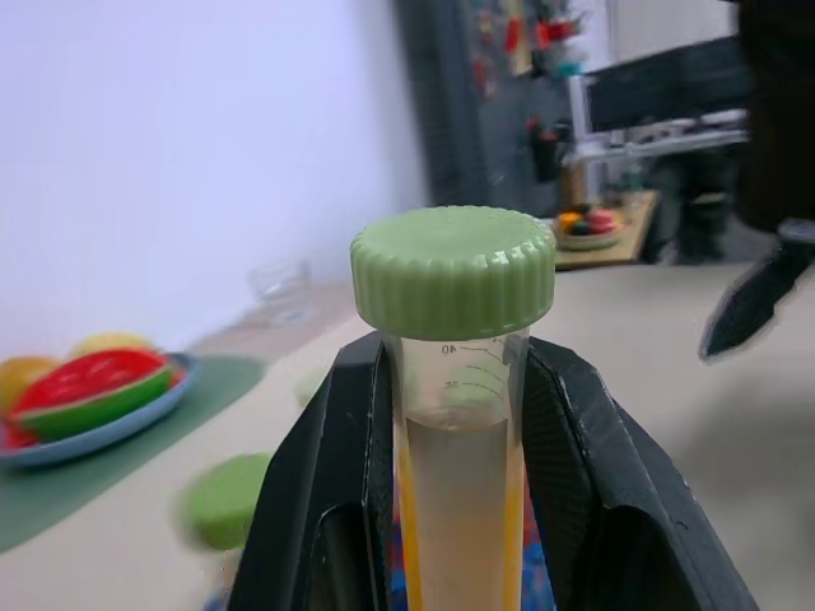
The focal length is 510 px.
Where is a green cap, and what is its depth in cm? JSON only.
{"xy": [456, 273], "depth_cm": 6.9}
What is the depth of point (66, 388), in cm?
47.2
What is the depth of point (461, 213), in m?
0.09
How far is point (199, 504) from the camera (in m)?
0.15
